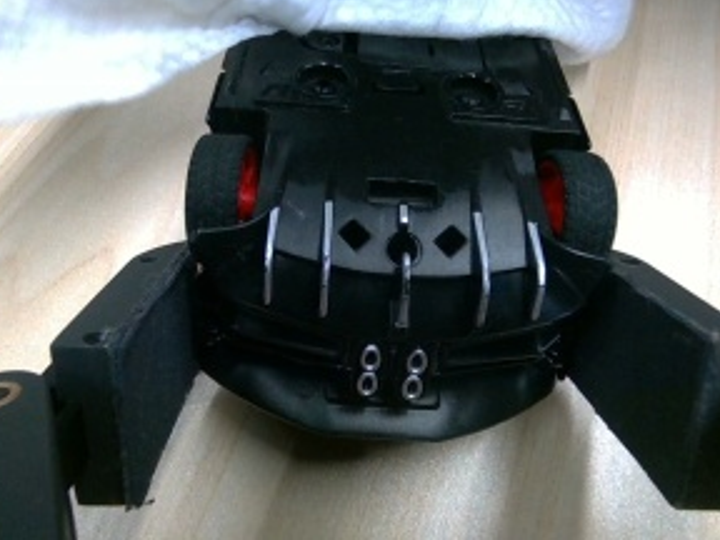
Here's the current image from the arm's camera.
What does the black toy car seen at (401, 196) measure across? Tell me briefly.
roughly 2.3 inches
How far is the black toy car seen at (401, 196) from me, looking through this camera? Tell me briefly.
Approximately 3.0 inches.
